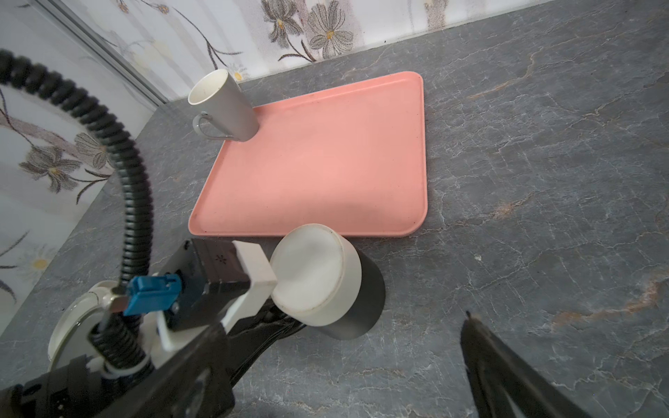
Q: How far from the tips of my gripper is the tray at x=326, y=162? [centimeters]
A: 29.1
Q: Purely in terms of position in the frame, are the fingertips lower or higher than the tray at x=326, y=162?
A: lower
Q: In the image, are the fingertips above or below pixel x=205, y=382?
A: above
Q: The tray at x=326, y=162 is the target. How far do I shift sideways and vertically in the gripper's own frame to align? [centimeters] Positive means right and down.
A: [-2.2, 2.7]
